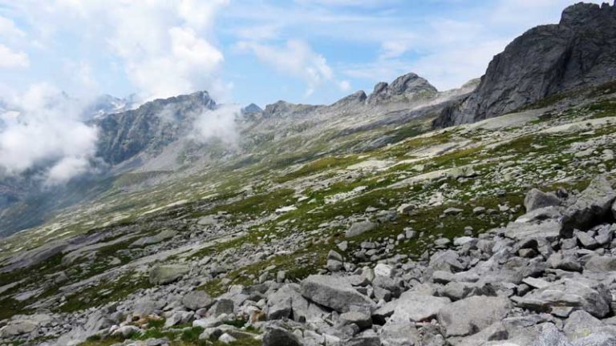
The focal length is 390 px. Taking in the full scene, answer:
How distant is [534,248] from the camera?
63.4 ft

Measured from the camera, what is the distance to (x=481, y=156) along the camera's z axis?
6506 cm

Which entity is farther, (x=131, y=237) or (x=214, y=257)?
(x=131, y=237)

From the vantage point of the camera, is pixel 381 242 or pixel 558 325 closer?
pixel 558 325

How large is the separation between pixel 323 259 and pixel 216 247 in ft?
73.0

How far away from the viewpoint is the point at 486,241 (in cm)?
2306

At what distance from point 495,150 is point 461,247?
49558mm

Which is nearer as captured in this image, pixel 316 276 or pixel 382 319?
pixel 382 319

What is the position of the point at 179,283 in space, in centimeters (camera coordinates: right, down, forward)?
(-1138, 975, 3488)

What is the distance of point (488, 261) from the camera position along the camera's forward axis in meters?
20.0

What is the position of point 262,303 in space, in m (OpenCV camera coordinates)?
(-2.25, 6.51, 19.59)

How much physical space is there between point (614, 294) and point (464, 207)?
63.6ft

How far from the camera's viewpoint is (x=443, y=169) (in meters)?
59.1

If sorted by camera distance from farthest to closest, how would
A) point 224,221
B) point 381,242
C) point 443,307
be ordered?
point 224,221, point 381,242, point 443,307

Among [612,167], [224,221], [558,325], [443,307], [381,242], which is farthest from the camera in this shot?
[224,221]

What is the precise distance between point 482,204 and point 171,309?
941 inches

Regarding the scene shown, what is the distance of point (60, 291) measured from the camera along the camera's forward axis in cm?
4844

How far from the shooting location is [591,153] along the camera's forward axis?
141 feet

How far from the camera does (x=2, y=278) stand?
75.7 metres

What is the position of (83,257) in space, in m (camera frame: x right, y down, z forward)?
(-39.24, 14.81, 69.06)

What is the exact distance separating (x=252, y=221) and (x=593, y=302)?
55.8 meters

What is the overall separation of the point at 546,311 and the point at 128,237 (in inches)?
3103

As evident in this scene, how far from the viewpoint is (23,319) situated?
37.8 metres
